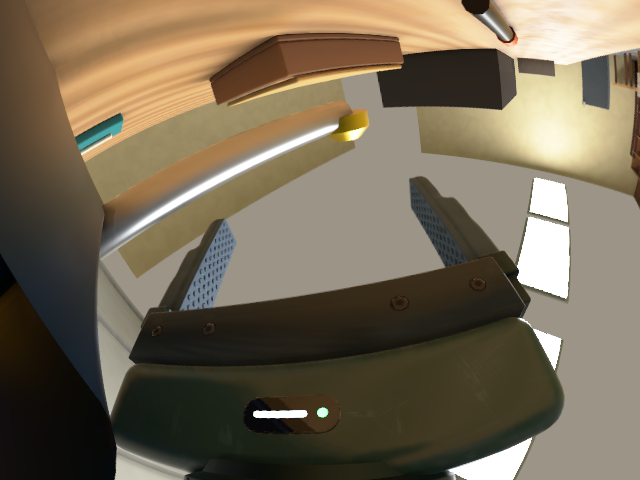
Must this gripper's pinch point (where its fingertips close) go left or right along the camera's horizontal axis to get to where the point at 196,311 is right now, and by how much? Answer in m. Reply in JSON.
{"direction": "left", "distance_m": 0.036}

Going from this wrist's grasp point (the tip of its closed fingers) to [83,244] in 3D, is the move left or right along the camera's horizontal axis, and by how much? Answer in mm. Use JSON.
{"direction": "left", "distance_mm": 32}

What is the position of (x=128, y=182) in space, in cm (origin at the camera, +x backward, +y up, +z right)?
(-448.2, 123.0, -409.6)

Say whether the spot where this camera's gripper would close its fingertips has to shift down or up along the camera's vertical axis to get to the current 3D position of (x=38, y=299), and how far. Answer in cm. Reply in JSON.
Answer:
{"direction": "down", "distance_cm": 2.1}

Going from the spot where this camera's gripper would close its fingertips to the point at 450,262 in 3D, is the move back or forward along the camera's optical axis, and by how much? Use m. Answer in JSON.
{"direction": "back", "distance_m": 0.055}

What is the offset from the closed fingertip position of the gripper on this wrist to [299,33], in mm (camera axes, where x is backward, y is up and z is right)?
(-2, 138, -14)

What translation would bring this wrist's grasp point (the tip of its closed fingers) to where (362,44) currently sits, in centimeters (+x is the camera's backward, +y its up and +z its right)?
(-4.6, 16.8, 4.2)

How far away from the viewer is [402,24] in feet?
0.546

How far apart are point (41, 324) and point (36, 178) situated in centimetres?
2.3

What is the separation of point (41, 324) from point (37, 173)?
0.077ft

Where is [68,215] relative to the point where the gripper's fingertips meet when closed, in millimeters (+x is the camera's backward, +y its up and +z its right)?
(127, -13, -34)

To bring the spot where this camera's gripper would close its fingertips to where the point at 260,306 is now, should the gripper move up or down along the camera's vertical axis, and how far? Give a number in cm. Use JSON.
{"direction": "down", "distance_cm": 3.5}

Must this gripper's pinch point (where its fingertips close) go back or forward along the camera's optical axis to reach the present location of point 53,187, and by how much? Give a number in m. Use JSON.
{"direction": "back", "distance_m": 0.130}

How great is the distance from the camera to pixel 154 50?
0.281 feet

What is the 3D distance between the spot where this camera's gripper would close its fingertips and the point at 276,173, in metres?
7.378

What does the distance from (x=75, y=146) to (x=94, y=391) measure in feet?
0.278

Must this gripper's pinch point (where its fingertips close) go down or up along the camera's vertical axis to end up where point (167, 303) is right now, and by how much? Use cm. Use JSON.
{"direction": "down", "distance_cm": 4.4}

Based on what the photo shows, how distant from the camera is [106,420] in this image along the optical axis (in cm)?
1.1

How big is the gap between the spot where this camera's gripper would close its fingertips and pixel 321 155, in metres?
8.476

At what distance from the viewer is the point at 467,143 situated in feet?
20.022
